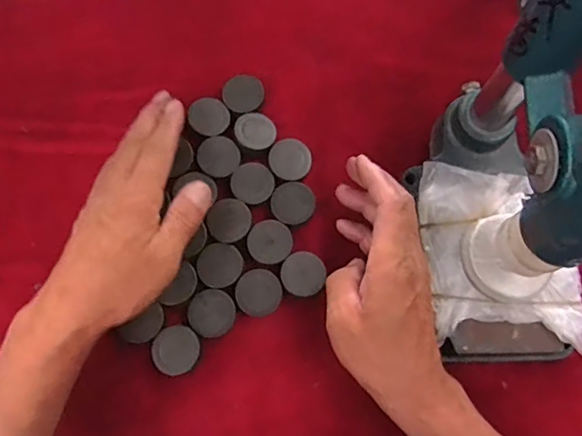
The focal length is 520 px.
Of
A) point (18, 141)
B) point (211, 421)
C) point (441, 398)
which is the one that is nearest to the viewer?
point (441, 398)

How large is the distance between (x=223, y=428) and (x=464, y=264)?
0.652ft

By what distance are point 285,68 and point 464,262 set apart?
0.22 m

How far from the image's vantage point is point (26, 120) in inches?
16.37

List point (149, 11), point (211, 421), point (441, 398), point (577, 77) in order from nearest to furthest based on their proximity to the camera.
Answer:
point (577, 77)
point (441, 398)
point (211, 421)
point (149, 11)

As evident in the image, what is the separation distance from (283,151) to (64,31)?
0.708 ft

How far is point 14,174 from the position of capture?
1.323 feet

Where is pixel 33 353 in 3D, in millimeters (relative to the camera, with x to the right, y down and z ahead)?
(-149, 78, 302)

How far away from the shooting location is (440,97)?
423 millimetres

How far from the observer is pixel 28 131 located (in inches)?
16.29

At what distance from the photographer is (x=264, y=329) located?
0.37 metres

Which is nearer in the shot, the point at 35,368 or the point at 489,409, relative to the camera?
the point at 35,368

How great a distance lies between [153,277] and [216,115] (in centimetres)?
14.4

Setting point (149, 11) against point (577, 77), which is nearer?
point (577, 77)

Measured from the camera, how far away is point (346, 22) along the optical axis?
457mm

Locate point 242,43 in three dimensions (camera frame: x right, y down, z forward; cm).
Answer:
(-4.2, -15.1, 45.2)

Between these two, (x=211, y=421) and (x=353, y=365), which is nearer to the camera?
(x=353, y=365)

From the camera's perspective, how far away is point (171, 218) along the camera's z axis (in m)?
0.35

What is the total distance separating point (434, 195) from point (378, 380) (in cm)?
13.5

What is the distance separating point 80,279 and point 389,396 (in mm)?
201

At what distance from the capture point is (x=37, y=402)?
0.971 ft

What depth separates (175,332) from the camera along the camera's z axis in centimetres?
36.4

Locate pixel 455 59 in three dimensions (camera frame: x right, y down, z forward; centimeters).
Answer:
(13.6, -13.0, 43.2)
